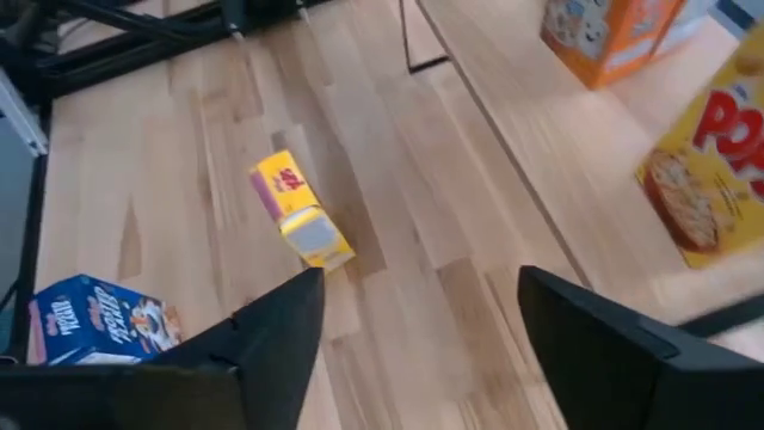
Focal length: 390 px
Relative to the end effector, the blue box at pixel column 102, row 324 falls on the left.
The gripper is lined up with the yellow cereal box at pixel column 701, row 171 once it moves 15 cm right and 1 cm up.
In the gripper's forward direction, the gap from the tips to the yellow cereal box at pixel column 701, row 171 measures 10 cm.
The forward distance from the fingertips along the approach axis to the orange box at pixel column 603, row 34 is 18 cm.
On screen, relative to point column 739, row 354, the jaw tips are higher.
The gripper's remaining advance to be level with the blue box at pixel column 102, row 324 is 16 cm.
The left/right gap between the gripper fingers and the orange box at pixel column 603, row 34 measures 13 cm right.
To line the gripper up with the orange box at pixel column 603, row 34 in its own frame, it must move 8 cm up.
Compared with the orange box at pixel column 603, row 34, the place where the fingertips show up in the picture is lower.
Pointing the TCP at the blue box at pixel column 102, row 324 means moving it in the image down.
